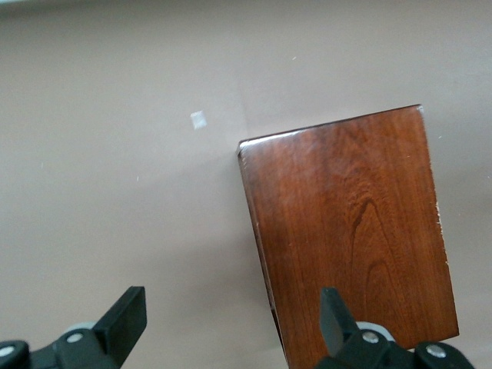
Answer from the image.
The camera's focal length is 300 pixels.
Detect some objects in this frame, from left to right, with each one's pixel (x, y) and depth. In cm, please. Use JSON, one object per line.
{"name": "small white paper piece", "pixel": [198, 120], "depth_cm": 59.3}
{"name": "brown wooden box", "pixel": [350, 206], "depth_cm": 40.9}

